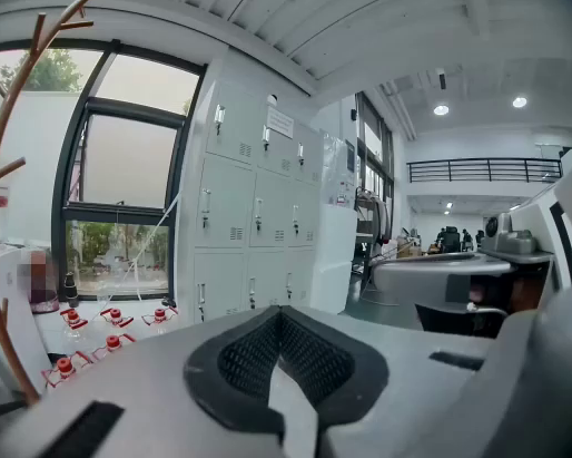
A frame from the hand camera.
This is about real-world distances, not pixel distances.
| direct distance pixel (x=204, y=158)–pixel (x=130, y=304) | 1.243 meters |
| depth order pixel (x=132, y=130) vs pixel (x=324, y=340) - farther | Pixel (x=132, y=130) |
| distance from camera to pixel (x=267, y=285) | 1.010 meters |
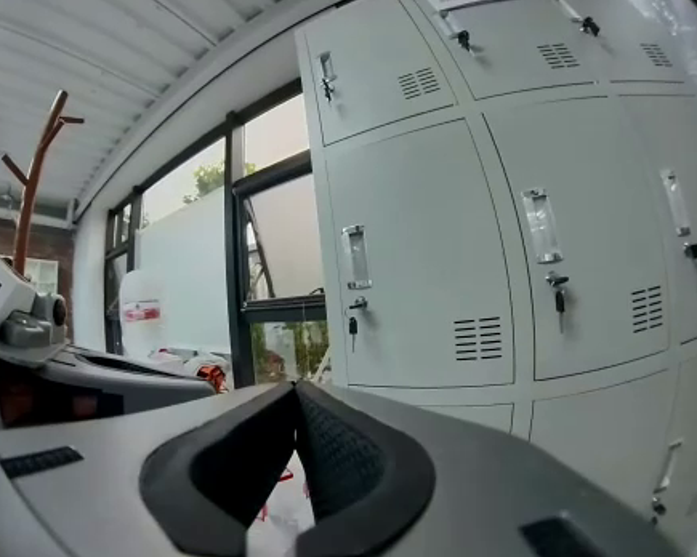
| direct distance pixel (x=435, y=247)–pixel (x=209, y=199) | 1.810 meters |
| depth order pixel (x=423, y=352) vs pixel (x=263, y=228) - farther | Pixel (x=263, y=228) |
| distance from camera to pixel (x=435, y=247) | 0.371 meters |
